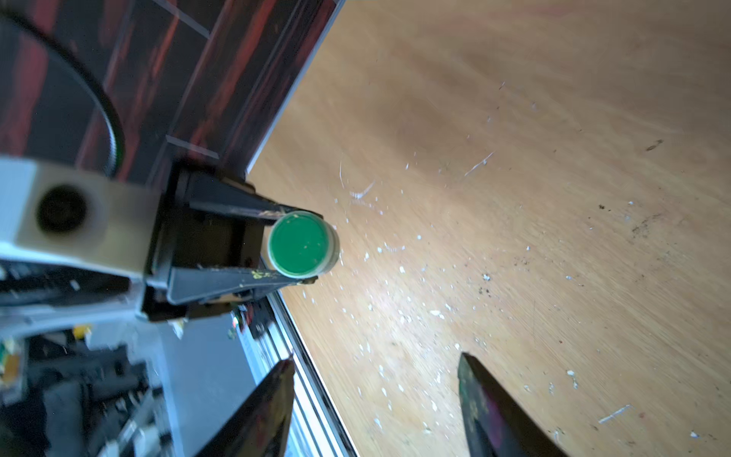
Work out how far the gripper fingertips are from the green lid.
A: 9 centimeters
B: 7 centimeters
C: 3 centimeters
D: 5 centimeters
B
